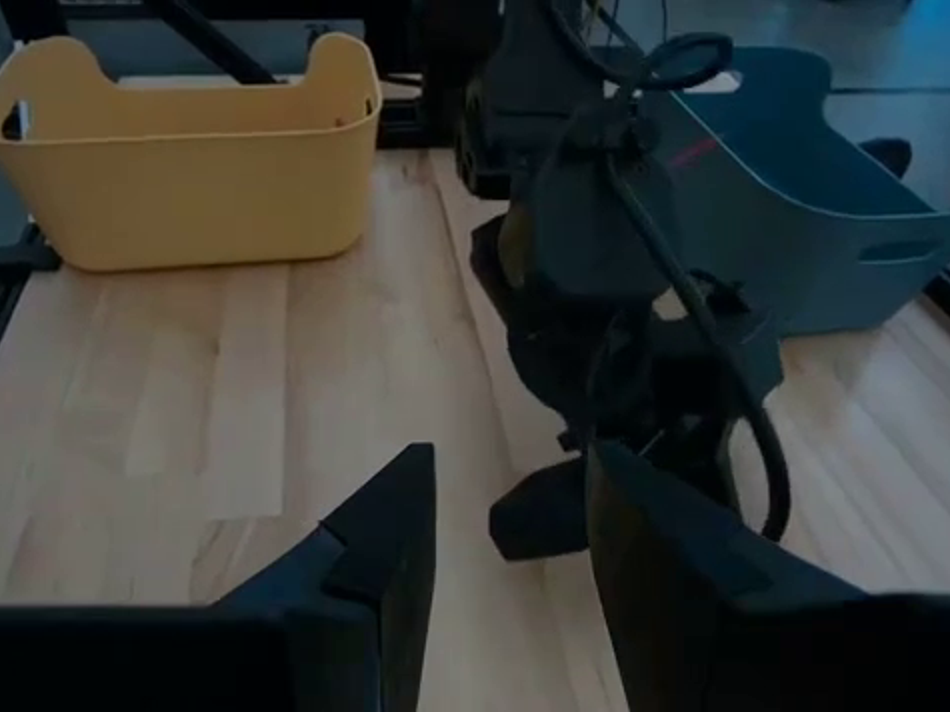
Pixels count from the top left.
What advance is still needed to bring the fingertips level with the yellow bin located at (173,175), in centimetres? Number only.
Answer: 35.7
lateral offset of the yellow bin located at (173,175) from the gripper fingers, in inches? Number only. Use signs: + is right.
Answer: -7.4
